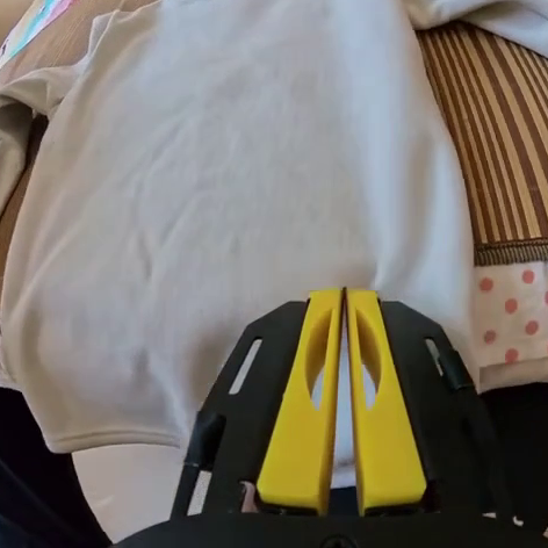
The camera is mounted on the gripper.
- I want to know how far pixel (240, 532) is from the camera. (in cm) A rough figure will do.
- 5 cm
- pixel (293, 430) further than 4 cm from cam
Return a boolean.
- true
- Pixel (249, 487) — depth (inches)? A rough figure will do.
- 2 in
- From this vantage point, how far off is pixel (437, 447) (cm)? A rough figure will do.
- 6 cm
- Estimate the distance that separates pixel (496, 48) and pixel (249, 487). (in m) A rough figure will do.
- 0.36 m
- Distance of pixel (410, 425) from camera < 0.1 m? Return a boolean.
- true
